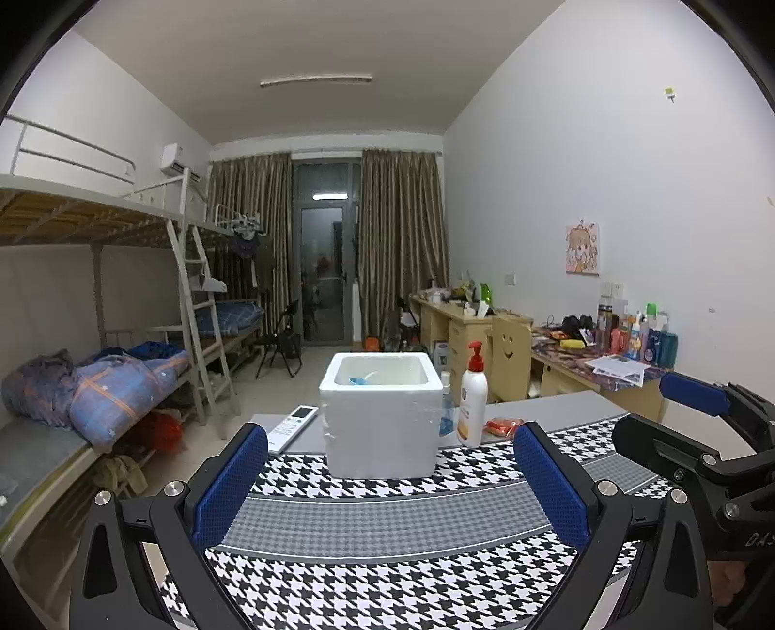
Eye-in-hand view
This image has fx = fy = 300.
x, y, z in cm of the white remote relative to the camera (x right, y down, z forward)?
(-20.3, 18.6, 52.7)
